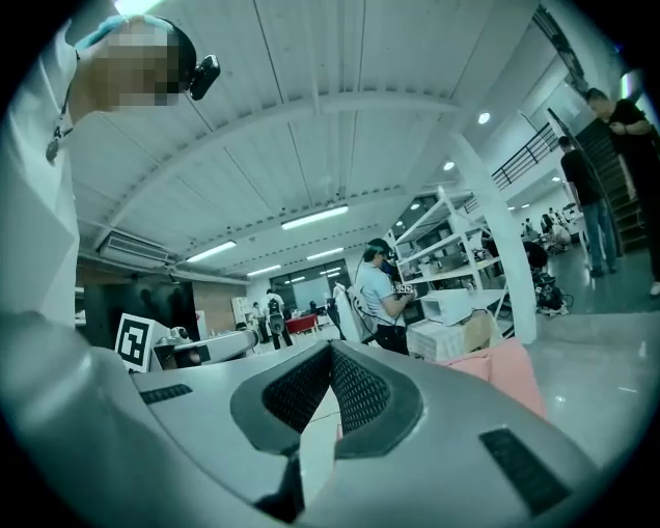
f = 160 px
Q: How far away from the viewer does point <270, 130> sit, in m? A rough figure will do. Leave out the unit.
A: 1.2
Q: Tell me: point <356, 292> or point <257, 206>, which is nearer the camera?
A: point <356, 292>
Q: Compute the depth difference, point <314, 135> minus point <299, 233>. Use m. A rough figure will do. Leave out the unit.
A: -2.4
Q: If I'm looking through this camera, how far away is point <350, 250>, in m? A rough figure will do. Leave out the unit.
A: 5.3
